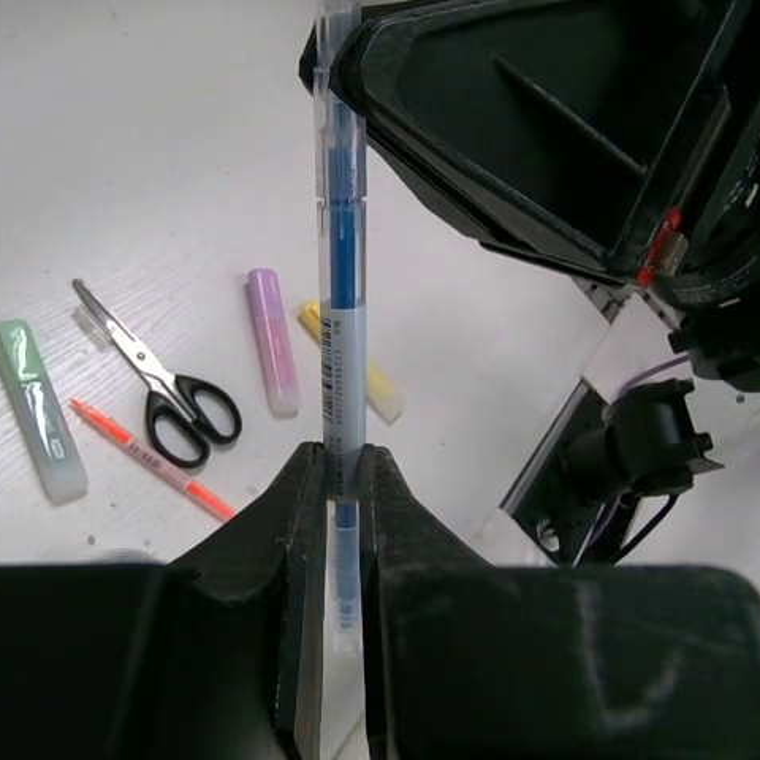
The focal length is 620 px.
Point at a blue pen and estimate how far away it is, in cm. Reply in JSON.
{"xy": [339, 125], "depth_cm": 11.7}
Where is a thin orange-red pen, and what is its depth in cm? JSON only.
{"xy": [106, 426], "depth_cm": 39.9}
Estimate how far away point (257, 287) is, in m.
0.487
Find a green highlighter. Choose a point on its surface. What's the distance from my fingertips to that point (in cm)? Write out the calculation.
Where the fingertips would meet: pixel (349, 456), depth: about 14.9 cm
Green highlighter: pixel (11, 344), depth: about 38.1 cm
Ahead = object depth - fingertip depth = 38.1 - 14.9 = 23.2 cm
Right of the fingertips: about -21.8 cm
Down from the fingertips: about -4.4 cm
Total distance = sqrt(ahead^2 + right^2 + down^2) = sqrt(23.2^2 + (-21.8)^2 + (-4.4)^2) = 32.1 cm
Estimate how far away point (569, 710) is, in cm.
3.0
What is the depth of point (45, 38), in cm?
49.2
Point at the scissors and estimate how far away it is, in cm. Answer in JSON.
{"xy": [173, 395], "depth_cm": 42.8}
